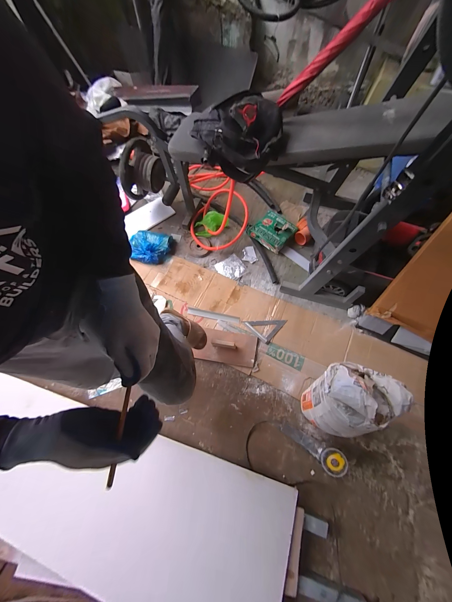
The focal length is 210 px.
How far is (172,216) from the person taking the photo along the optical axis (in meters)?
1.608

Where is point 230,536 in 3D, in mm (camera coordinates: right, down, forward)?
(27, 1286, 1152)

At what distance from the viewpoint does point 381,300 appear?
42.15 inches

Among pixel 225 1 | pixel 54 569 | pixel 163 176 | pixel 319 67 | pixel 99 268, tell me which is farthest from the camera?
pixel 225 1

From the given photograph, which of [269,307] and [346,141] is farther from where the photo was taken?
[269,307]

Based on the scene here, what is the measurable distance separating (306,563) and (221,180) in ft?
7.565

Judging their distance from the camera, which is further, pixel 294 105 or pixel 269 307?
pixel 294 105

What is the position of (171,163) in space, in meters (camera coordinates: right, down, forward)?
(-0.324, -0.820, 1.256)

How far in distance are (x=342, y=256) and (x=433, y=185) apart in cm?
34.4

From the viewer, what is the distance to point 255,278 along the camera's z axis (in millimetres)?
1392

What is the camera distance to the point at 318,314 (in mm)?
1241

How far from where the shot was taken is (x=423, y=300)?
1051mm

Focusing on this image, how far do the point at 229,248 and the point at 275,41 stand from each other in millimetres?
1263

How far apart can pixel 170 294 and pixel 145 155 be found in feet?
2.854

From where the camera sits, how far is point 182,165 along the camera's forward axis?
1.216 meters

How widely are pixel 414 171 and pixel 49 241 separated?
2.682 ft

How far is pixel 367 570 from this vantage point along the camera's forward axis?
0.876 meters

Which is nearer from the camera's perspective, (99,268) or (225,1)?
(99,268)

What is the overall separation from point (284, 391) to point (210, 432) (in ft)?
1.459

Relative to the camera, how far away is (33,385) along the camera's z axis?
1.077 m

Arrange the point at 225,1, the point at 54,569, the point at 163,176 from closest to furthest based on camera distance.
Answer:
1. the point at 54,569
2. the point at 163,176
3. the point at 225,1

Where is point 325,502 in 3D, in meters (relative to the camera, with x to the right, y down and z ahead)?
(0.451, 0.910, 0.954)

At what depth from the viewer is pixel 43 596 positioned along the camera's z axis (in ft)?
2.798
